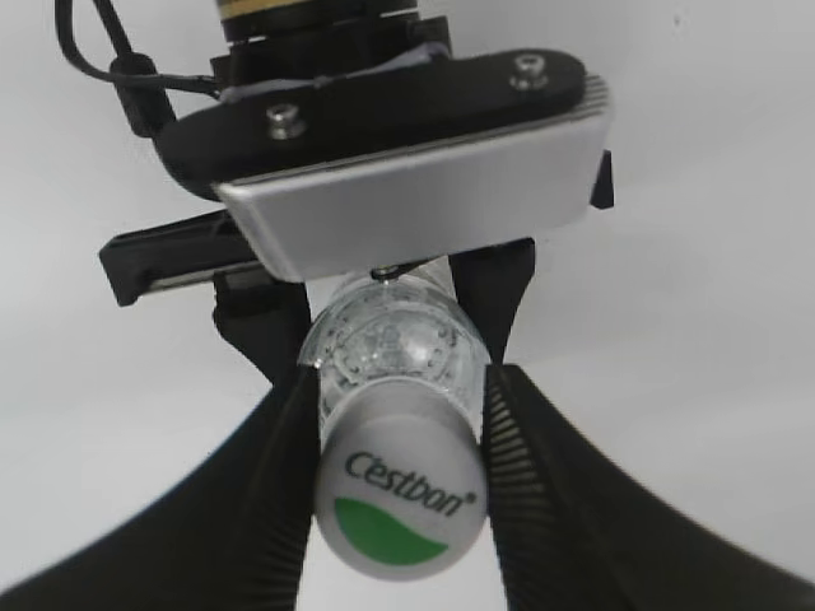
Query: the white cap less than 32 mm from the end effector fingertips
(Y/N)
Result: Y.
